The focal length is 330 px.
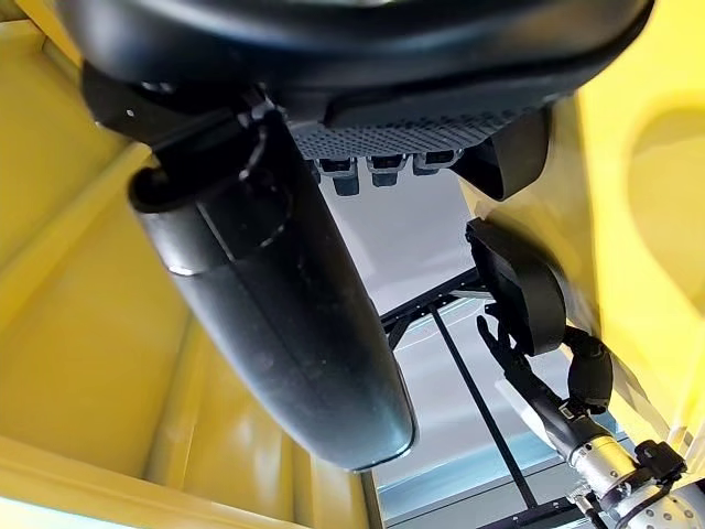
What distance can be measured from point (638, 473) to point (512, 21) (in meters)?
0.42

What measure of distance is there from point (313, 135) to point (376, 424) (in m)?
0.07

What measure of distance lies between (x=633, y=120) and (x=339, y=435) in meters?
0.18

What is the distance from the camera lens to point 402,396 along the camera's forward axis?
8.6 cm

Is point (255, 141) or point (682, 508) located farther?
point (682, 508)

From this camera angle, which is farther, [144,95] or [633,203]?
[633,203]

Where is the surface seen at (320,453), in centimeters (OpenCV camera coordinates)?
(-0.8, 4.5, 8.4)

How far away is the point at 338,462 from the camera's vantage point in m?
0.09

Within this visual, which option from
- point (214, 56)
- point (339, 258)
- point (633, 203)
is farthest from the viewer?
point (633, 203)

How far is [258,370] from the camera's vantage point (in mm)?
70

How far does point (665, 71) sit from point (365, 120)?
0.14 meters

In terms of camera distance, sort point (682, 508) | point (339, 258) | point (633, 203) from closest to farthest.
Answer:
1. point (339, 258)
2. point (633, 203)
3. point (682, 508)

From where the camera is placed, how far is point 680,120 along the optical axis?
130mm

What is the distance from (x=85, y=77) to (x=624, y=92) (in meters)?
0.19

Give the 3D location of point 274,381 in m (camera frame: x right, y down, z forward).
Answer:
(-0.017, 0.023, 0.071)

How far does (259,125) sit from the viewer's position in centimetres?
4.9

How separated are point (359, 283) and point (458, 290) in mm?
654

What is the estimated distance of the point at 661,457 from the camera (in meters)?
0.31

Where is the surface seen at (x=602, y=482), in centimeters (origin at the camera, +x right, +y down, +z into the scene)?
(23.8, 20.1, 31.7)

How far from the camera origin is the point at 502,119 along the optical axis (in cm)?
6.7

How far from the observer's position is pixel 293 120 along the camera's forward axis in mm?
60

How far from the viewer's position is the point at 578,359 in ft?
1.24
